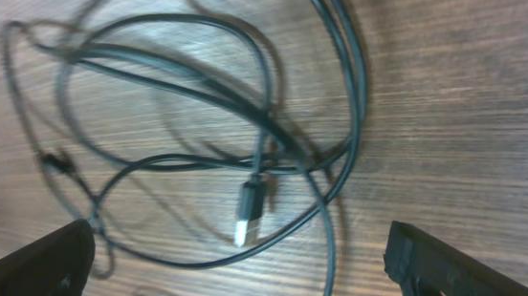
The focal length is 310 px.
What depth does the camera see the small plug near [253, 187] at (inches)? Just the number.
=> 5.4
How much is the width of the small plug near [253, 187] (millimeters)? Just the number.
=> 11
